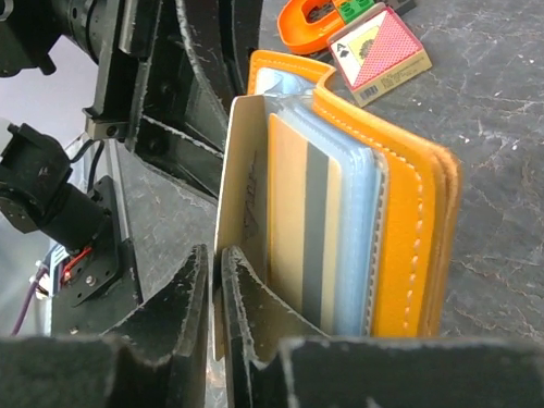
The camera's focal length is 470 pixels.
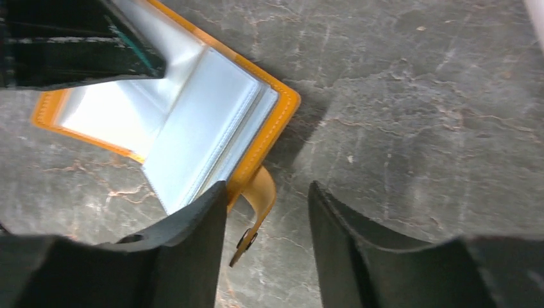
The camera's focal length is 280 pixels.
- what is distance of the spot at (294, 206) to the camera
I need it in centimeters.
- Depth: 16.8 cm.
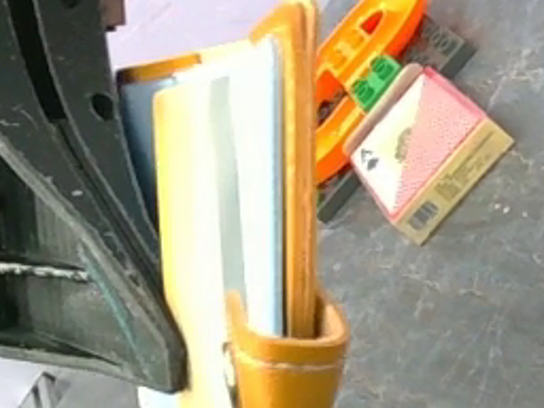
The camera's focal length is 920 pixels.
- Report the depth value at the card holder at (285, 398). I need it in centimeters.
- I'd estimate 13.0 cm.
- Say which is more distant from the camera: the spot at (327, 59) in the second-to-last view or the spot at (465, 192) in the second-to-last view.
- It's the spot at (327, 59) in the second-to-last view.
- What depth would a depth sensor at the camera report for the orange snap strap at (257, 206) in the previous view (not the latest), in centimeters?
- I'd estimate 15.0 cm.
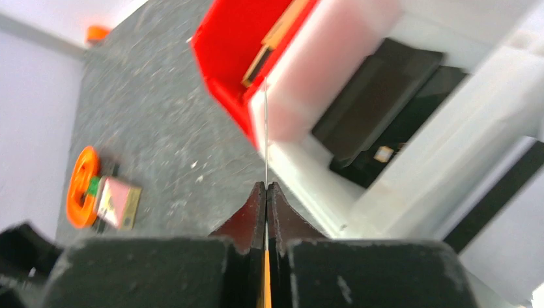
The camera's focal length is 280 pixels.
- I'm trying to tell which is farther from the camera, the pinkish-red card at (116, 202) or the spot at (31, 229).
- The pinkish-red card at (116, 202) is more distant.
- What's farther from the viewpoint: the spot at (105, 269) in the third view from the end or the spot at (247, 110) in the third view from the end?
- The spot at (247, 110) in the third view from the end is farther.
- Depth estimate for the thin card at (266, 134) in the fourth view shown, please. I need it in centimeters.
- The depth is 23.0 cm.
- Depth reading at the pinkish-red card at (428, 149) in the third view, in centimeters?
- Close to 45.3 cm.
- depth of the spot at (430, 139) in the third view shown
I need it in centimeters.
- Around 45.6 cm.
